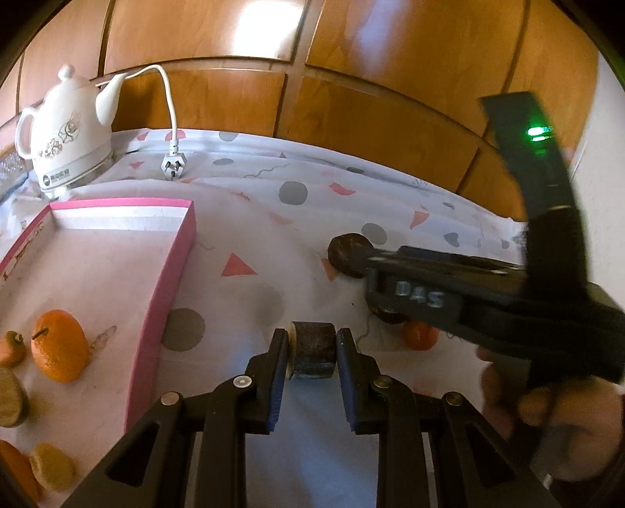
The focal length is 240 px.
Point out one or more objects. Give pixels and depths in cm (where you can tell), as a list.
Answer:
- dark fruit slice [312, 355]: 11.4 cm
- pink tray [164, 313]: 12.1 cm
- white kettle [64, 133]

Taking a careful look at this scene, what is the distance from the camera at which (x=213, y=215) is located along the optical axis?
0.668ft

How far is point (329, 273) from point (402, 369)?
0.096 metres

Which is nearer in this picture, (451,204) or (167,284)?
(167,284)

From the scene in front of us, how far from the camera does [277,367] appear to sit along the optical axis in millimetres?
89

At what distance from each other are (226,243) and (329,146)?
282mm

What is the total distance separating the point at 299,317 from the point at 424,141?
39.9 centimetres

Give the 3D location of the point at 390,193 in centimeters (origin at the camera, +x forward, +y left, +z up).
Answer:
(34.2, -12.4, 12.0)

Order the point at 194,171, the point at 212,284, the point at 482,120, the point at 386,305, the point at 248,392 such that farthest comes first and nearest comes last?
1. the point at 482,120
2. the point at 194,171
3. the point at 212,284
4. the point at 386,305
5. the point at 248,392

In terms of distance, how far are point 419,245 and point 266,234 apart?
0.183 metres

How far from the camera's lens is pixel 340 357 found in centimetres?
10.2

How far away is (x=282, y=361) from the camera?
97 mm

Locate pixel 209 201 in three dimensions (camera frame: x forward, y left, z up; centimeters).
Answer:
(21.2, 9.7, 6.8)

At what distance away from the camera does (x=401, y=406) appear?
2.53 inches

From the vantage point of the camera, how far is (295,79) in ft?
0.938

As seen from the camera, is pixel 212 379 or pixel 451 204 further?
pixel 451 204

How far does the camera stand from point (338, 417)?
11.6cm

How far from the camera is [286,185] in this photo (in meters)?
0.248
